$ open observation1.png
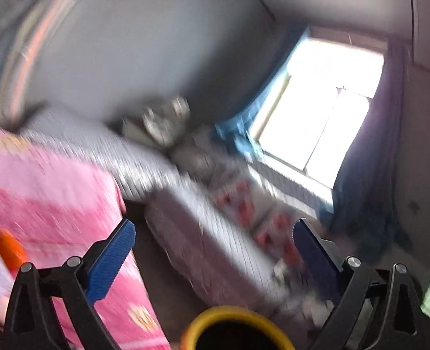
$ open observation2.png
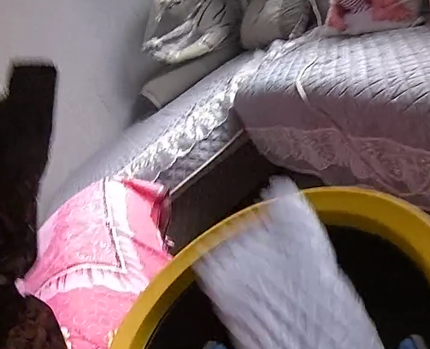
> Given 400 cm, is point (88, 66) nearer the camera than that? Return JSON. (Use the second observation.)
{"value": true}
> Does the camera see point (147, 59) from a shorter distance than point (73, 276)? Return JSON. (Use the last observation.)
{"value": false}
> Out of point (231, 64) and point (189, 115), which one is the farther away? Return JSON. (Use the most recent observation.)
{"value": "point (231, 64)"}
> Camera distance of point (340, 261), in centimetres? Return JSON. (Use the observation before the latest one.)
{"value_cm": 7.0}
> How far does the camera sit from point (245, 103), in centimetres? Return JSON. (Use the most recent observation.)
{"value_cm": 117.0}
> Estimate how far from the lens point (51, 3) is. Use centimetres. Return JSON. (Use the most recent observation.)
{"value_cm": 185.5}
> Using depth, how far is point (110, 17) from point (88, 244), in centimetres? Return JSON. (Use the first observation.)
{"value_cm": 194.6}
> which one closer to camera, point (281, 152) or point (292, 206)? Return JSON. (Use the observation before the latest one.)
{"value": "point (292, 206)"}
